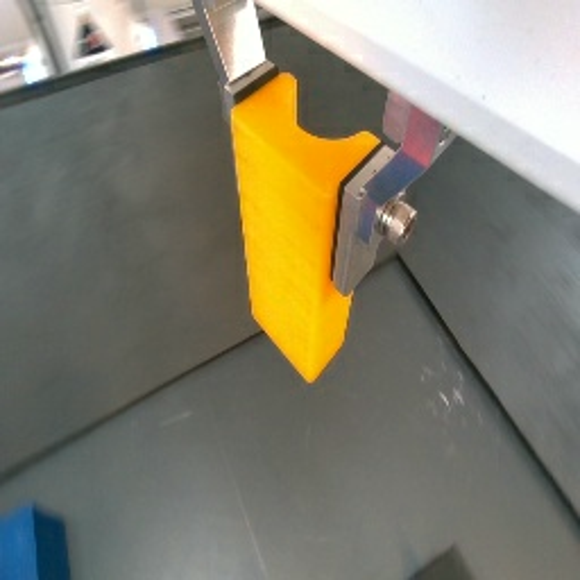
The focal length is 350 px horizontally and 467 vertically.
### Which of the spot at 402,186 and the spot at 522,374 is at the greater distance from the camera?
spot at 522,374

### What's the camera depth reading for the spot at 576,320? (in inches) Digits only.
12.3

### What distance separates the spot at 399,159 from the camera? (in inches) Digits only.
4.0

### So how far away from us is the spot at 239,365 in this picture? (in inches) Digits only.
14.1

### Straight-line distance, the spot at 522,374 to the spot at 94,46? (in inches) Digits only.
20.7

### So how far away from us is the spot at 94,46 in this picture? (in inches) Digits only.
15.8

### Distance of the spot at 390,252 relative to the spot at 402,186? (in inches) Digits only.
12.9

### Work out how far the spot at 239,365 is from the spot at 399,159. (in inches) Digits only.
11.1

